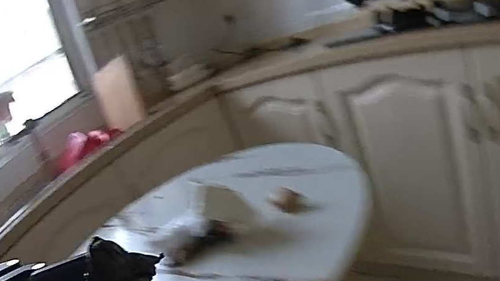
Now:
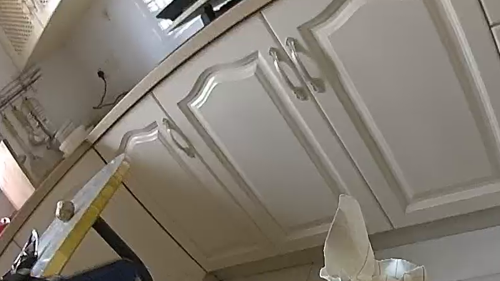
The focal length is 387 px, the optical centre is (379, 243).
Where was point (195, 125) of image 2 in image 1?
[347, 118]
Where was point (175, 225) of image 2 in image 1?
hidden
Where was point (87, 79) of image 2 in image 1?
[209, 18]
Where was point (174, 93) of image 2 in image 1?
[339, 81]
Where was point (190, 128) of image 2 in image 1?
[341, 120]
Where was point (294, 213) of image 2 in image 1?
[409, 232]
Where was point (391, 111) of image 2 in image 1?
out of view
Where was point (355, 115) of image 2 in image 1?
out of view
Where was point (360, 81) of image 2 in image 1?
out of view
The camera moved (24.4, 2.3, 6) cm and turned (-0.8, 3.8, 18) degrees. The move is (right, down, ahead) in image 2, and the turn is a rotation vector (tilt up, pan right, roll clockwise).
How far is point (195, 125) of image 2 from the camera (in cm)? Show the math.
Same point in image 1: (347, 118)
Lens distortion: too large to triangulate
Depth by eye: about 91.1 cm
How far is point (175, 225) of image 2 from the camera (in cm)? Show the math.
Same point in image 1: hidden, so can't triangulate
Depth by eye: about 123.3 cm
